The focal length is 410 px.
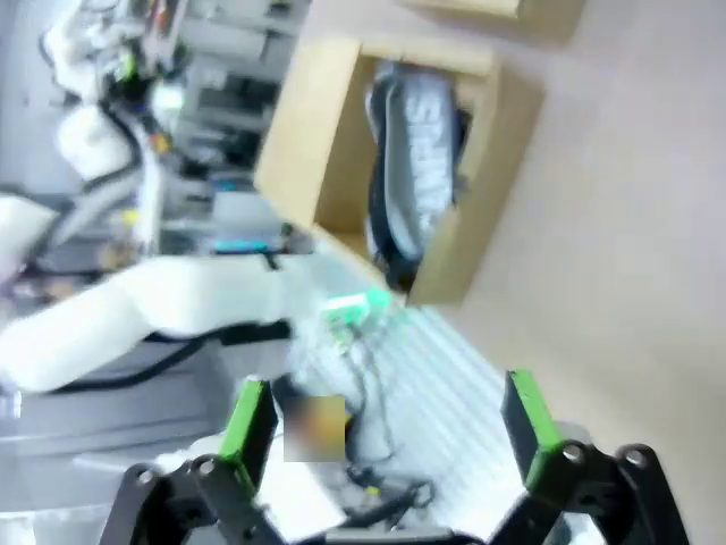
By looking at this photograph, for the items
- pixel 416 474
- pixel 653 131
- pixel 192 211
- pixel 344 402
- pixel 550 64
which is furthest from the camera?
pixel 192 211

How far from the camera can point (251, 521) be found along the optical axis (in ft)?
0.263

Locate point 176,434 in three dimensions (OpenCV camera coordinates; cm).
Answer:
(-141.8, 116.3, 276.8)

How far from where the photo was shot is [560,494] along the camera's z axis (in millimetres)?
80

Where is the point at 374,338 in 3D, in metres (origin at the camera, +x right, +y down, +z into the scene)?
(0.020, 0.107, 0.750)

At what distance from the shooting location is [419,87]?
0.410 meters

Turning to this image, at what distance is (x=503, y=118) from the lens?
12.69 inches

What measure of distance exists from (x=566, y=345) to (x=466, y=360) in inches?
10.26

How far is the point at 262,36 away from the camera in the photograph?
8.159ft

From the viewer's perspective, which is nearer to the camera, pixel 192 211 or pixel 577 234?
pixel 577 234

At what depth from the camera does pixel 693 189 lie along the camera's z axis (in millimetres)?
243

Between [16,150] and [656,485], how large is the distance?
5913 millimetres

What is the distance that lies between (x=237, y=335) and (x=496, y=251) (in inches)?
82.20

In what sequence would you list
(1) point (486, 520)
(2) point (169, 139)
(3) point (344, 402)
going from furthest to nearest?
(2) point (169, 139) → (3) point (344, 402) → (1) point (486, 520)

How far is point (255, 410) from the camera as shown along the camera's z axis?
0.126 meters

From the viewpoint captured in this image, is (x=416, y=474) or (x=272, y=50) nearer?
(x=416, y=474)

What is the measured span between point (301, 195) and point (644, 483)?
48.2 cm

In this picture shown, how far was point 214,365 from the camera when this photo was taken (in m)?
3.416

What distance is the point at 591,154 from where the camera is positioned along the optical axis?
31.0 cm

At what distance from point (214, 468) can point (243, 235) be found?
7.477 feet

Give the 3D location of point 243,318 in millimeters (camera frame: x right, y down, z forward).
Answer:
(-191, 60, 635)

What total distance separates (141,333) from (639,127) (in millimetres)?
661

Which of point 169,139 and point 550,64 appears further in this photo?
point 169,139
